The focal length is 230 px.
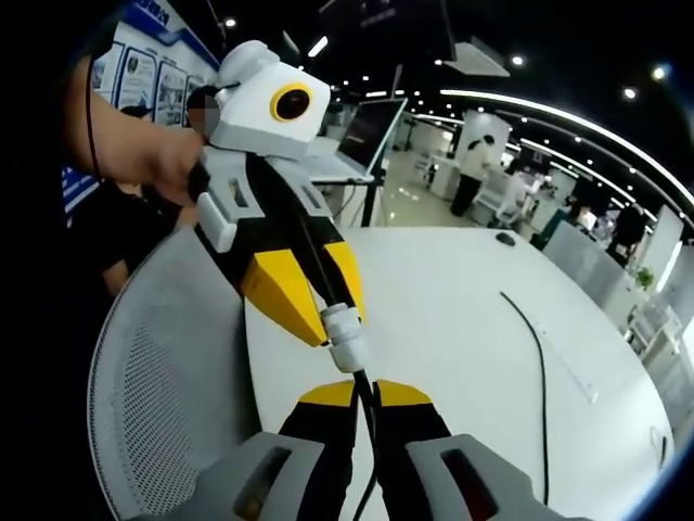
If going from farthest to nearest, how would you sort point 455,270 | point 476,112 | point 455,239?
1. point 476,112
2. point 455,239
3. point 455,270

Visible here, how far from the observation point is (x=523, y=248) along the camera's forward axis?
83.6cm

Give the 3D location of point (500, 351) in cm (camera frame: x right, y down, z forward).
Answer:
(27.3, 15.5, 35.8)

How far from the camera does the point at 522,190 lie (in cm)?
230.2

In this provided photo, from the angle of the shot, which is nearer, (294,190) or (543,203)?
(294,190)

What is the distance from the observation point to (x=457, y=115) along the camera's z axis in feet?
15.153

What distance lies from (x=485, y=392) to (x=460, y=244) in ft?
1.695

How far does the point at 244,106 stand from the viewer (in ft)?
0.309

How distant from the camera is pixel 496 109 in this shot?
3.802m

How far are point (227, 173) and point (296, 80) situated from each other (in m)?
0.070

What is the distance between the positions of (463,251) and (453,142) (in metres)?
5.455

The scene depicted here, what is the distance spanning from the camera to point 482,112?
4.095 metres

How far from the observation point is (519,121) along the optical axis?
3683mm

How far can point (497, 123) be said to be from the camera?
4.050 m

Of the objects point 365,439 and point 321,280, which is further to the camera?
point 365,439

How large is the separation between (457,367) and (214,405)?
35.4cm

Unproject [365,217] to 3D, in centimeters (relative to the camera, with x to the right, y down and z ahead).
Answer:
(3.1, -19.0, 81.8)

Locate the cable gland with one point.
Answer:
(344,335)
